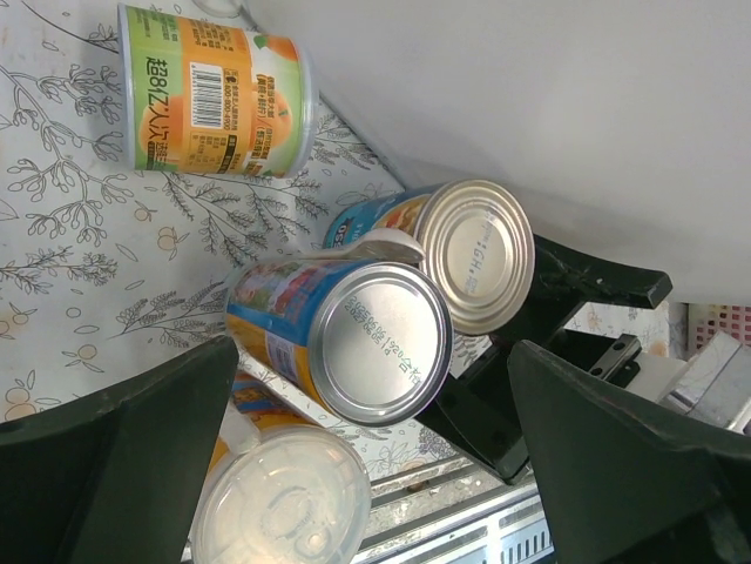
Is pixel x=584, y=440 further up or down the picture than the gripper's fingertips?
Down.

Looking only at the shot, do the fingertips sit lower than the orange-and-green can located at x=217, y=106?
Yes.

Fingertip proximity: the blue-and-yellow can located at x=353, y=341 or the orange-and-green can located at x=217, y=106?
The blue-and-yellow can.

